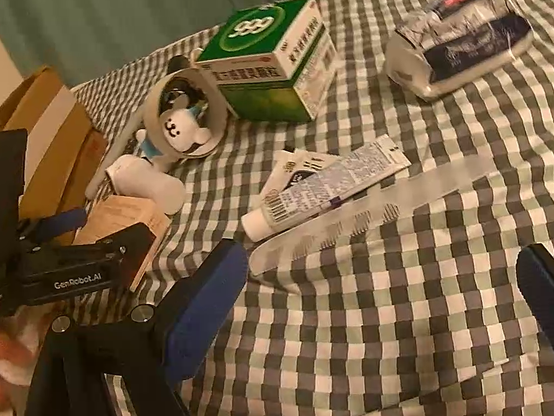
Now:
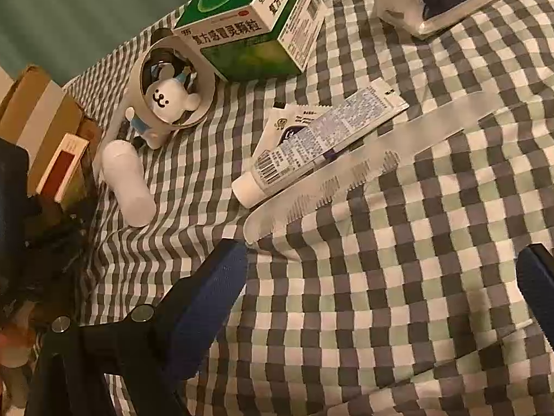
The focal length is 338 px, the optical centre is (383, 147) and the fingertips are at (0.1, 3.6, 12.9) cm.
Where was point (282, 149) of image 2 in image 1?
[292, 192]
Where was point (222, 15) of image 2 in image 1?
[244, 58]
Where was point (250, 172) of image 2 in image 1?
[259, 209]
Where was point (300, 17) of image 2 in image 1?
[315, 67]
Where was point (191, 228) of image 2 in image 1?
[196, 254]
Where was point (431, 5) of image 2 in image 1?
[437, 70]
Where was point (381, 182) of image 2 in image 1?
[382, 230]
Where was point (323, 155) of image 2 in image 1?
[329, 201]
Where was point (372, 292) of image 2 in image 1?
[366, 328]
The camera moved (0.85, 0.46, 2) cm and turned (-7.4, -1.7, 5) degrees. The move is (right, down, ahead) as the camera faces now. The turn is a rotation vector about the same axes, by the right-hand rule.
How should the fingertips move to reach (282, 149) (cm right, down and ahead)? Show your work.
In image 1: (292, 192)
Lens distortion: small
With the camera's turn undone = (292, 192) rotated by (7.4, 1.7, -5) degrees = (306, 155)
Disparity in x = 306 - 282 = 24 px
Pixels from centre = 306 - 383 = -77 px
Depth = (focal length × move right - pixels from centre × move ahead) / disparity = (338 × 0.85 - (-77) × 2) / 24 = (287.3 - (-154)) / 24 = 441.3 / 24 = 18.4 cm
Right of the camera = (x - centre x) × depth / focal length = (282 - 383) × 18.4 / 338 = -5.5 cm
Down from the camera = (y - centre y) × depth / focal length = (149 - 147) × 18.4 / 338 = 0.1 cm
Offset = (right, down, depth) - fingertips = (-5.5, 0.1, 18.4) - (0.1, 3.6, 12.9) = (-5.6, -3.5, 5.5) cm
Is that point where the fingertips would close? no
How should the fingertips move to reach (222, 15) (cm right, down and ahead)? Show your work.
In image 1: (244, 58)
Lens distortion: too large to triangulate
Depth by eye ≈ 19.6 cm
Right of the camera ≈ -10.8 cm
Down from the camera ≈ -8.9 cm
Offset = (right, down, depth) - fingertips = (-10.8, -8.9, 19.6) - (0.1, 3.6, 12.9) = (-10.9, -12.5, 6.7) cm
Is that point where the fingertips would close? no
